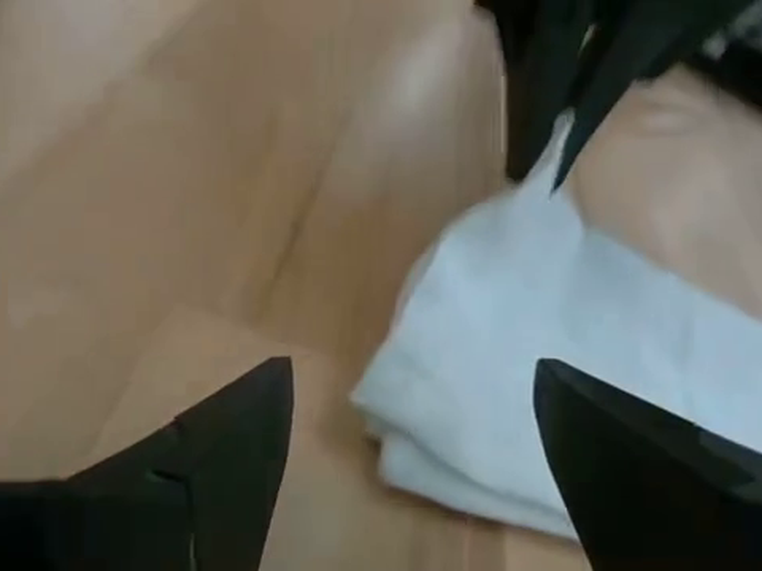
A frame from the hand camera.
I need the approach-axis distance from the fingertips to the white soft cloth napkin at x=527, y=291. 67 mm more.
